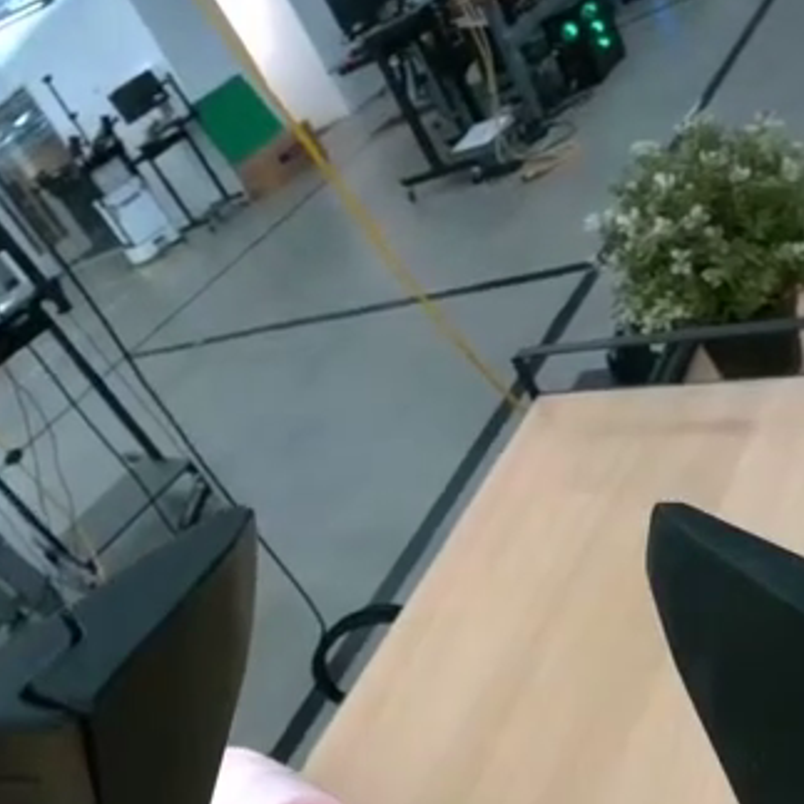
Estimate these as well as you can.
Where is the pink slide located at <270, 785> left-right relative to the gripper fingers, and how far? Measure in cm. Left: 4.9 cm.
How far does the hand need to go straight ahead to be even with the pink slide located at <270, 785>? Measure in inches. 5.3 in.
